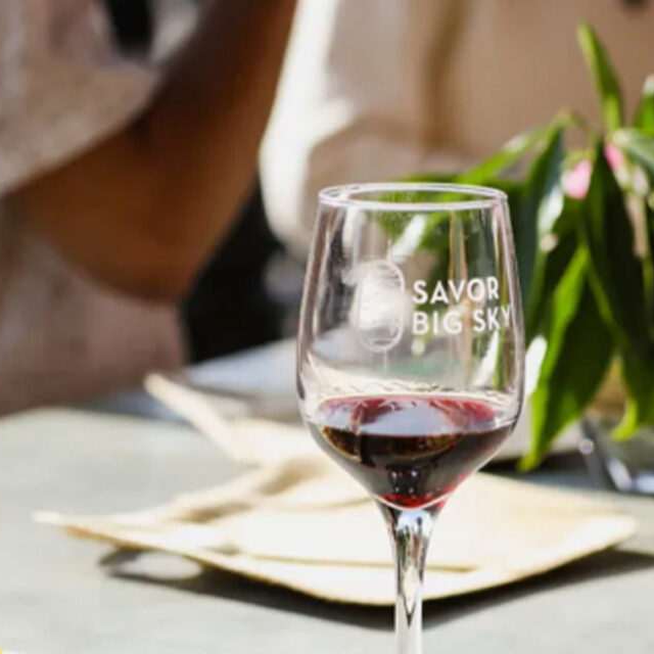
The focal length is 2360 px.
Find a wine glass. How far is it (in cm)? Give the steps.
Location: (411, 351)
Edge pixels: (406, 652), (415, 183)
Size in pixels = sqrt((415 - 406)^2 + (652 - 183)^2) = 469 px
True size: about 15.3 cm
Distance from the camera = focal length * true size / size in pixels = 2360 * 15.3 / 469 = 77.0 cm
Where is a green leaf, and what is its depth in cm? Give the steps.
Location: (623, 298)
Edge pixels: (597, 145), (651, 424)
Size in pixels = sqrt((651 - 597)^2 + (424 - 145)^2) = 284 px
True size: about 12.0 cm
Distance from the camera = focal length * true size / size in pixels = 2360 * 12.0 / 284 = 99.7 cm
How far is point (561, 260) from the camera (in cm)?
101.7
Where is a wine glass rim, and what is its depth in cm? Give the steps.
Location: (428, 205)
Edge pixels: (319, 194), (506, 197)
Size in pixels = sqrt((506 - 319)^2 + (197 - 194)^2) = 187 px
True size: about 6.2 cm
Distance from the camera = focal length * true size / size in pixels = 2360 * 6.2 / 187 = 78.2 cm
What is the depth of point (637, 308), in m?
0.994
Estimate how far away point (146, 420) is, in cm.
122.9
